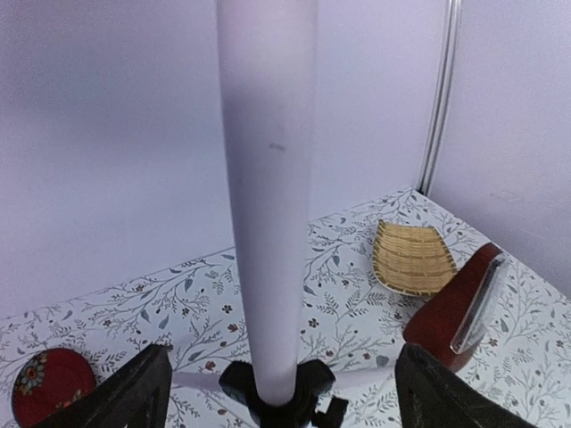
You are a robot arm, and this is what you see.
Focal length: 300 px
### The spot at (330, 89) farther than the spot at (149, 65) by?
16.8 cm.

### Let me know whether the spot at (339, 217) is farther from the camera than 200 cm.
No.

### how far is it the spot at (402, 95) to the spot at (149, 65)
53.9 cm.

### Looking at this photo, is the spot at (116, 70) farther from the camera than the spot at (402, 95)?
No.

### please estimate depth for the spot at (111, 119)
37.8 cm.

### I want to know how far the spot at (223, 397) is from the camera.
35.0 cm.

